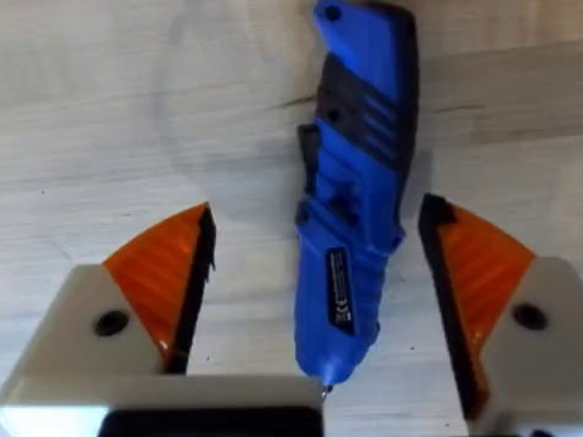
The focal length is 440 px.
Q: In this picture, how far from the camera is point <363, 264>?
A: approximately 226 millimetres
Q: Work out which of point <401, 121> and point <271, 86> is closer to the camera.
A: point <401, 121>
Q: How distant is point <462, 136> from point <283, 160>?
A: approximately 98 millimetres
